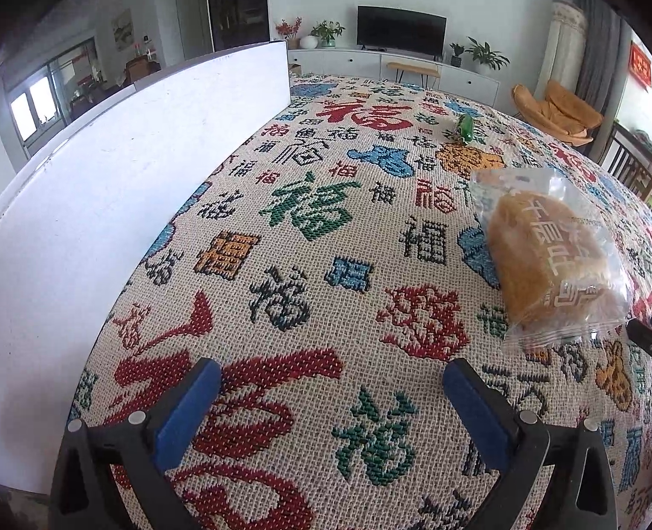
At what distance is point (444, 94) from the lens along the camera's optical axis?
40.0 cm

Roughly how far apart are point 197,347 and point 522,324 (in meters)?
0.16

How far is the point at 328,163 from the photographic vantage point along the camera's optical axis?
0.21 metres

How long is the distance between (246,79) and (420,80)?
8.156 feet

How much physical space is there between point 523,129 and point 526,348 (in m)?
0.45

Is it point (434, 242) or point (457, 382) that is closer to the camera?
point (457, 382)

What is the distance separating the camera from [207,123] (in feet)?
0.58

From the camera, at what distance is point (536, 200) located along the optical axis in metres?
0.11

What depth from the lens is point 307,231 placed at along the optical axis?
6.23 inches

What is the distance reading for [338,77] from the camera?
448 millimetres

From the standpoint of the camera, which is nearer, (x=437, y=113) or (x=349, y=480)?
(x=349, y=480)

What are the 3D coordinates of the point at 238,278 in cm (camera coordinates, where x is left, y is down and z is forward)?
(4.7, 0.7, 13.7)

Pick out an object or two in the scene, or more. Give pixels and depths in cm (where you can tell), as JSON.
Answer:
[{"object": "white box", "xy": [114, 196], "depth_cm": 11.3}, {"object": "clear plastic wrapper", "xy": [549, 255]}, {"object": "small green snack packet", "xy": [465, 127], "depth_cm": 23.5}]

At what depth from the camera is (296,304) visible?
126mm

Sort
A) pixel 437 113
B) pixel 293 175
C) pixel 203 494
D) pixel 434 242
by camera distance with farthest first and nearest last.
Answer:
pixel 437 113, pixel 293 175, pixel 434 242, pixel 203 494

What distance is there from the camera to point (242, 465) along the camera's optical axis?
3.13 inches

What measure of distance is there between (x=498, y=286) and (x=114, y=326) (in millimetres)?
230

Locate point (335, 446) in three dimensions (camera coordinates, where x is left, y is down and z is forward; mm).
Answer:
(-3, 71, 85)
